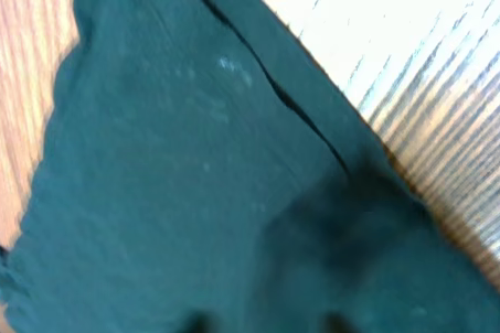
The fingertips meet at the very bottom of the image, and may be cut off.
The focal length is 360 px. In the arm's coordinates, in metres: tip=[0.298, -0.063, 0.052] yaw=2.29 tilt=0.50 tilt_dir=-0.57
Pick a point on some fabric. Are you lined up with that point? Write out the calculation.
Fabric: at (222, 205)
Going straight down, the gripper lands at: (333, 219)
Error right in the image ≈ -0.056 m
Error up in the image ≈ -0.016 m (as if seen from straight overhead; perspective puts the point's pixel above the landing spot)
Image right, in the arm's axes = (cos(yaw), sin(yaw)) = (cos(2.29), sin(2.29)) = (-0.659, 0.752)
Image up, in the arm's axes = (-sin(yaw), cos(yaw)) = (-0.752, -0.659)
Move = error right · image right + error up · image up = -0.056 · (-0.659, 0.752) + (-0.016) · (-0.752, -0.659) = (0.049, -0.032) m
Target = tip + move = (0.298, -0.063) + (0.049, -0.032) = (0.347, -0.095) m
Length of the move = √(0.049² + (-0.032)²) = 0.059 m
Lined up (within 0.02 m)? 0.059 ≥ 0.02, so no
